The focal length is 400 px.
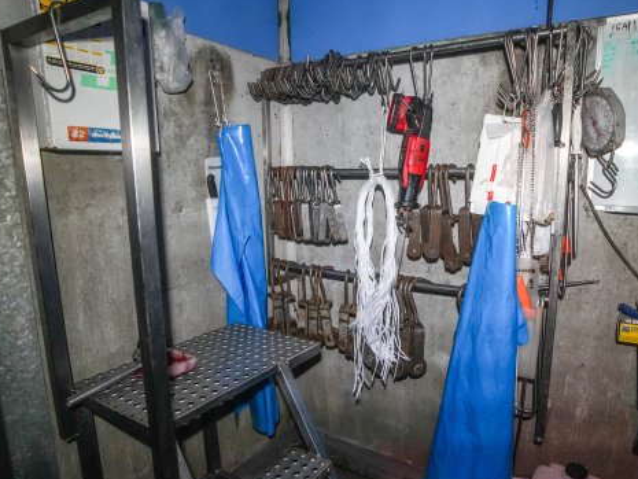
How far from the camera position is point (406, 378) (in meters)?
2.26

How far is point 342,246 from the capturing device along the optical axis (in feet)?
7.70

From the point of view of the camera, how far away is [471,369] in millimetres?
1679

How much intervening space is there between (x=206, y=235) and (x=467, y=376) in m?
1.45

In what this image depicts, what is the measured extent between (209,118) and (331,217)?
2.55 feet

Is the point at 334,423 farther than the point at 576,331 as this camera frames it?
Yes

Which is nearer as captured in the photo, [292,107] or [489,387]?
[489,387]

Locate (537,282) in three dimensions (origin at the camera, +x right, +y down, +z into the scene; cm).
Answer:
(97, 19, 165)

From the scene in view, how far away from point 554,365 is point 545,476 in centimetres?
50

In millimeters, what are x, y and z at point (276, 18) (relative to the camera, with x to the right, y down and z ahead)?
(-230, -1294, 2443)

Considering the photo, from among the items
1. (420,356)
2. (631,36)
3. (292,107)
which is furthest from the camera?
(292,107)

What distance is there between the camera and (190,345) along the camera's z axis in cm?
171

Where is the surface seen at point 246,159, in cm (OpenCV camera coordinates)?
(-34, -39, 206)

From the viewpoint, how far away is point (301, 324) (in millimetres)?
2404

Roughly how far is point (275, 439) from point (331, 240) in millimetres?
1403

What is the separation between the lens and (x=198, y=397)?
1.26m

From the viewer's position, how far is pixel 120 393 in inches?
55.5

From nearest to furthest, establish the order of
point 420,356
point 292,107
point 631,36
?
point 631,36
point 420,356
point 292,107

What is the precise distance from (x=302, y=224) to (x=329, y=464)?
1208 millimetres

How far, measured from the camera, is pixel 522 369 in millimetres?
1689

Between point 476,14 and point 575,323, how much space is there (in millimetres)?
1532

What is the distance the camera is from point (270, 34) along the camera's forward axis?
242 centimetres

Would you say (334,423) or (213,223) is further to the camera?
(334,423)
